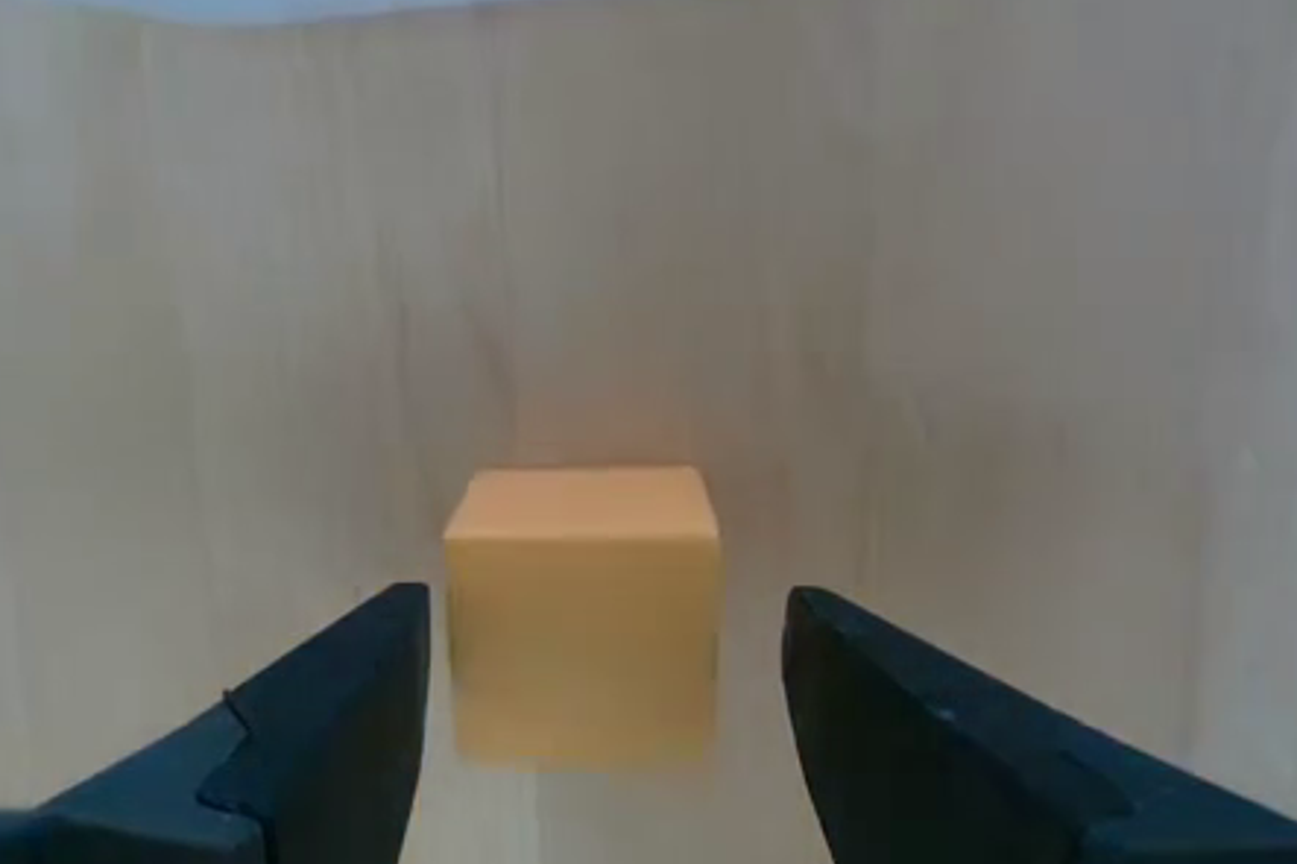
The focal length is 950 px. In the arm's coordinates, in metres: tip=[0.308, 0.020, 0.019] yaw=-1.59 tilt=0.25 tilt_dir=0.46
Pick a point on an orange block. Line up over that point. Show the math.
Orange block: pixel (578, 610)
Spot straight below the gripper: (611, 634)
Error right in the image ≈ -0.003 m
Error up in the image ≈ 0.004 m
Image right, in the arm's axes = (cos(yaw), sin(yaw)) = (cos(-1.59), sin(-1.59)) = (-0.019, -1.000)
Image up, in the arm's axes = (-sin(yaw), cos(yaw)) = (1.000, -0.019)
Move = error right × image right + error up × image up = -0.003 × (-0.019, -1.000) + 0.004 × (1.000, -0.019) = (0.004, 0.003) m
Goal = tip + move = (0.308, 0.020) + (0.004, 0.003) = (0.312, 0.023) m
Distance to move = √(0.004² + 0.003²) = 0.005 m
Lined up before the move (within 0.02 m)? 0.005 < 0.02, so yes
